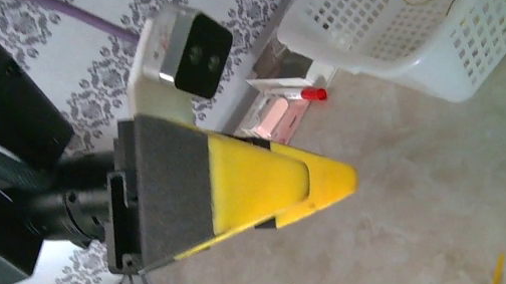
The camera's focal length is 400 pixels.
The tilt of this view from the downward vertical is 63°.
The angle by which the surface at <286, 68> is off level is 1°.
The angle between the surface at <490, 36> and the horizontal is 73°.
